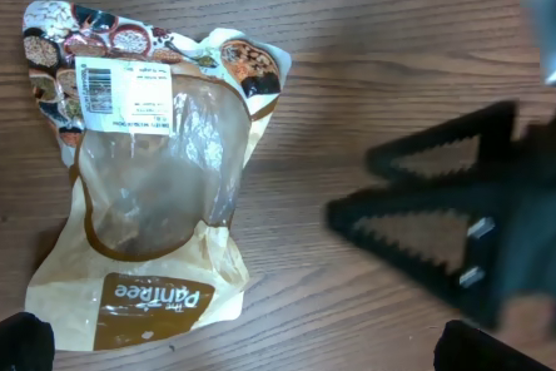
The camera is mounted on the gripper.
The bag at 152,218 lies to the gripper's left.
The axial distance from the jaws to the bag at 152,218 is 15 cm.
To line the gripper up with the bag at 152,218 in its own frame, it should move 5 cm to the left and 5 cm down.
